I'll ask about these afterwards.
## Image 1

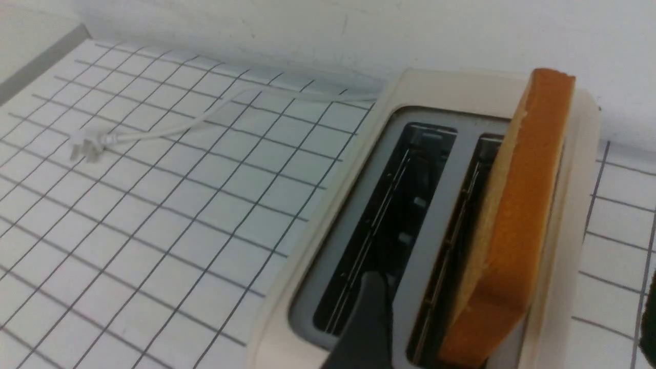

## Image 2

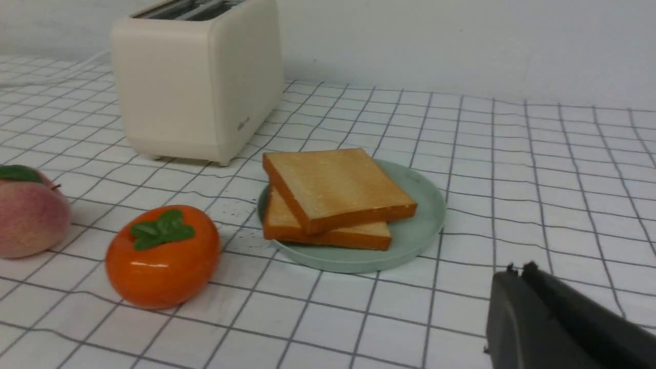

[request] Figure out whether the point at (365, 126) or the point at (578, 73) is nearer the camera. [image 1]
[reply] Of the point at (578, 73) and the point at (365, 126), the lower depth value goes to the point at (365, 126).
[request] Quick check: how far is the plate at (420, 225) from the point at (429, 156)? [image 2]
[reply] The vector from the plate at (420, 225) to the point at (429, 156) has a length of 155 mm.
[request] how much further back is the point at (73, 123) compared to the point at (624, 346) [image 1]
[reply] From the camera, the point at (73, 123) is more distant than the point at (624, 346) by 287 mm.
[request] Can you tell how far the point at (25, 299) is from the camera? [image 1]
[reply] The scene depth at the point at (25, 299) is 446 mm.
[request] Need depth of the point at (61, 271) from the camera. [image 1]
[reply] In camera coordinates, the point at (61, 271) has a depth of 462 mm.
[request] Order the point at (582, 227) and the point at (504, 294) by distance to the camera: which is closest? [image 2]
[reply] Of the two, the point at (582, 227) and the point at (504, 294), the one nearest the camera is the point at (504, 294).
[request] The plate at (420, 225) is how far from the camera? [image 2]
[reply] The plate at (420, 225) has a depth from the camera of 453 mm.
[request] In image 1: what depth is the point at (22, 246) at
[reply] The scene depth at the point at (22, 246) is 495 mm.
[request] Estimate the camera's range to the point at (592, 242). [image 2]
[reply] Relative to the camera, the point at (592, 242) sits at a depth of 436 mm.
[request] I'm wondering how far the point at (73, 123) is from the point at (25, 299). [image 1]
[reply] Taking depth into account, the point at (25, 299) and the point at (73, 123) are 266 mm apart.
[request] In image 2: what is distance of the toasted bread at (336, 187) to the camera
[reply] The picture puts the toasted bread at (336, 187) at a depth of 434 mm.
